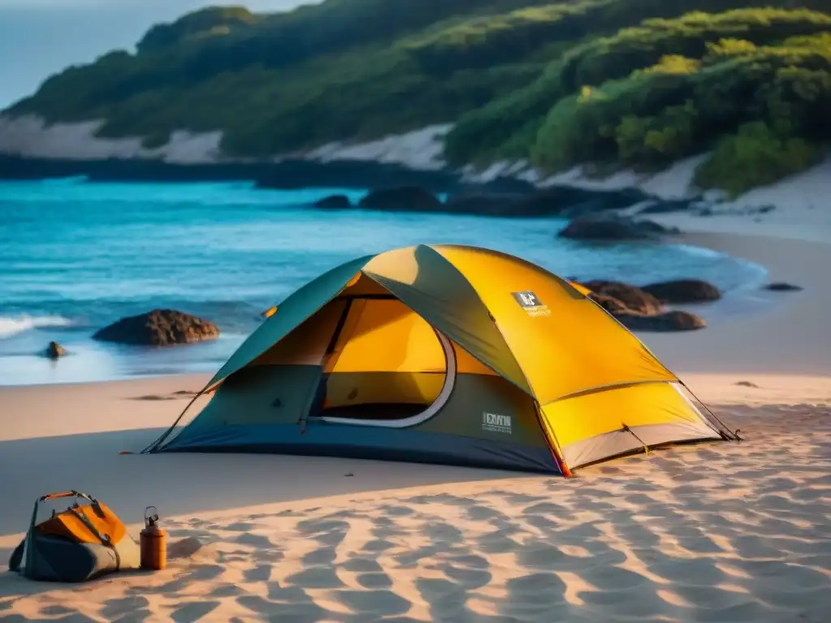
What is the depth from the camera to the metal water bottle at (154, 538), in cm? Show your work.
Edges: (152, 506), (154, 570)
Real size parallel to the image plane: about 26.9 cm
Apparent size = sqrt((154 - 152)^2 + (570 - 506)^2) = 64 px
Focal length: about 1300 px
Depth = focal length * real size / apparent size = 1300 * 26.9 / 64 = 546.4 cm
